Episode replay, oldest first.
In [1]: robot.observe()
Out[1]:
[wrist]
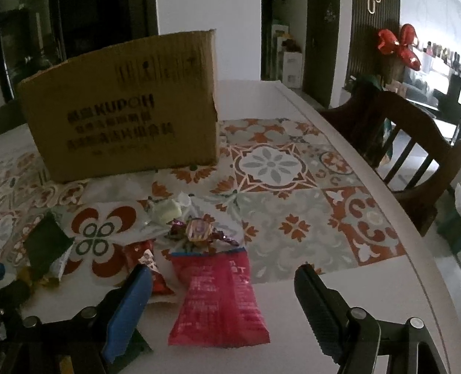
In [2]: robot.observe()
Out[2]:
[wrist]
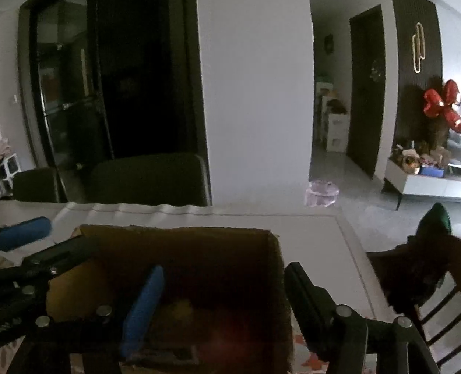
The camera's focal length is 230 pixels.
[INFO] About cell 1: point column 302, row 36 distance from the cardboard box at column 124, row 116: 356.5 centimetres
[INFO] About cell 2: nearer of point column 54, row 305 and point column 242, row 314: point column 54, row 305
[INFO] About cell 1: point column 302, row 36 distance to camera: 273.5 centimetres
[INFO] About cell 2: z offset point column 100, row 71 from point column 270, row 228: 74.8 centimetres
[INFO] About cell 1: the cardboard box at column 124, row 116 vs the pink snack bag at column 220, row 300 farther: the cardboard box
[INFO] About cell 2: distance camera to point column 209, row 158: 130.6 centimetres
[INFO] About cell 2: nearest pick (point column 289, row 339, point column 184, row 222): point column 289, row 339
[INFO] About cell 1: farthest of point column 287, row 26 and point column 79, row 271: point column 287, row 26
